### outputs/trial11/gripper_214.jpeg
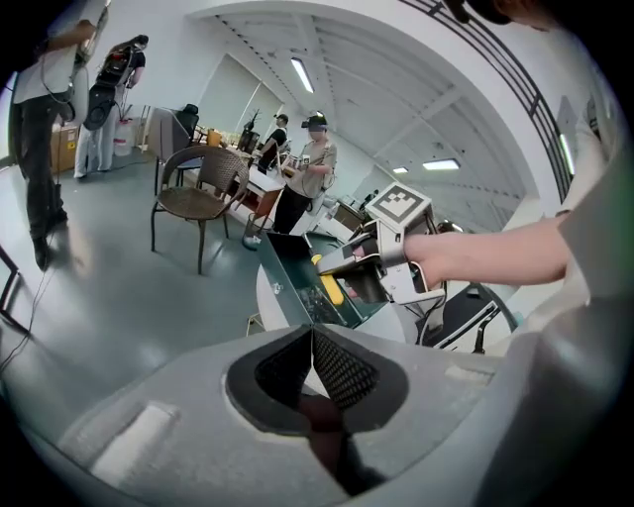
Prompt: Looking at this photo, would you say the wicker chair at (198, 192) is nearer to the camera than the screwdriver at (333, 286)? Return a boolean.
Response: false

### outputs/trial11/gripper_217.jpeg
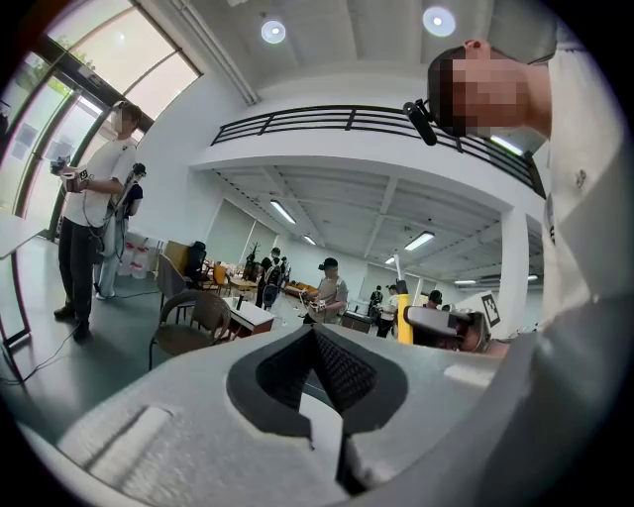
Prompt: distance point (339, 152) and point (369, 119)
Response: roughly 1002 millimeters

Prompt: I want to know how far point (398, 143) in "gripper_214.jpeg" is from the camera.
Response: roughly 3181 millimeters

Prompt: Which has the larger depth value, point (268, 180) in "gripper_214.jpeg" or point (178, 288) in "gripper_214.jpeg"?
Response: point (268, 180) in "gripper_214.jpeg"

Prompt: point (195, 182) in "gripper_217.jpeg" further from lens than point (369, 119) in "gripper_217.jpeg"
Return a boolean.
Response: true

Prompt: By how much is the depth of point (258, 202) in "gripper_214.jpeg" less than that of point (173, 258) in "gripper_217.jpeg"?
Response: 1065 millimeters

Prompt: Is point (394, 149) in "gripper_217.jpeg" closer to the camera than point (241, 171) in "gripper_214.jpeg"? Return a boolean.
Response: false

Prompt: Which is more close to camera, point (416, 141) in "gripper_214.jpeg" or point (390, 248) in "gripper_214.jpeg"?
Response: point (390, 248) in "gripper_214.jpeg"

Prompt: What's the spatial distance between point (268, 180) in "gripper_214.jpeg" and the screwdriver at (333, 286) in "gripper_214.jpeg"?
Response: roughly 1671 millimeters

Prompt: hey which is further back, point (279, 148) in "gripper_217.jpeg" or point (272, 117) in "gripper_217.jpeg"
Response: point (272, 117) in "gripper_217.jpeg"

